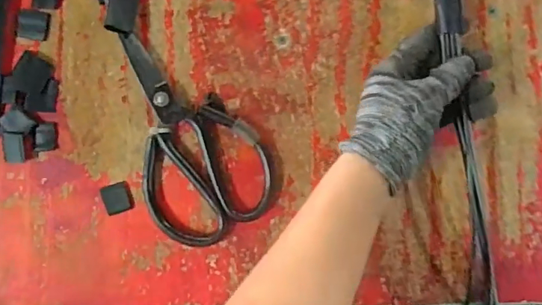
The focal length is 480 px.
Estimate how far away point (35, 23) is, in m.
0.441
